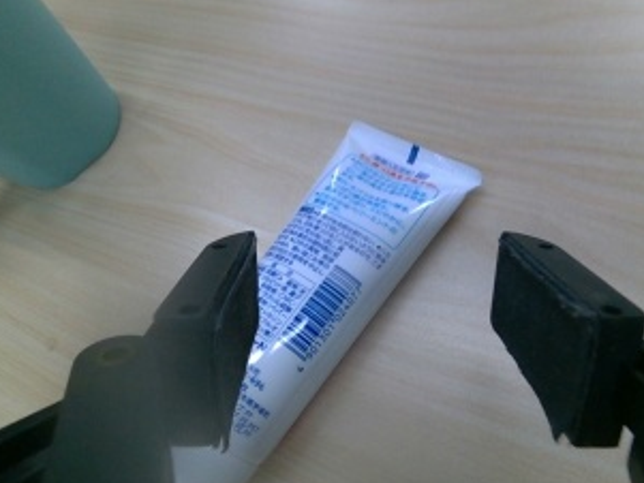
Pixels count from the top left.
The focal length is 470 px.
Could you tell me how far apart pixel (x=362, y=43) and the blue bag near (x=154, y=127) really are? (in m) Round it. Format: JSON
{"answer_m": null}
